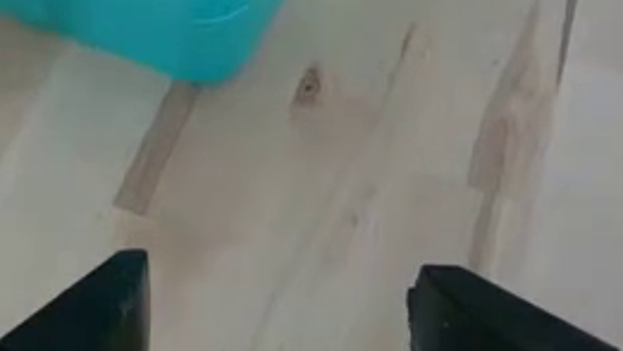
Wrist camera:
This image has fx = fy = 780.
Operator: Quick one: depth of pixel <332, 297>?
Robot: about 24 cm
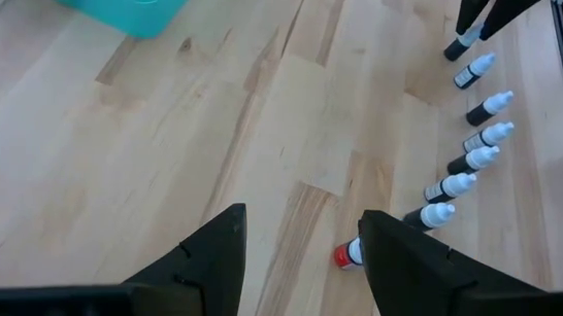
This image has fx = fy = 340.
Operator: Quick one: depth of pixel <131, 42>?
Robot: about 28 cm
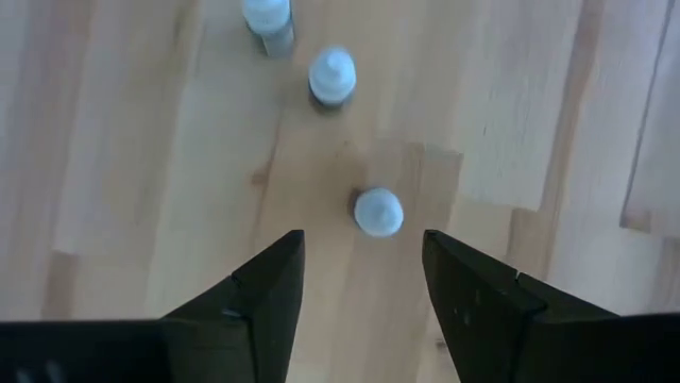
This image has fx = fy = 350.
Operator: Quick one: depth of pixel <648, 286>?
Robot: about 17 cm
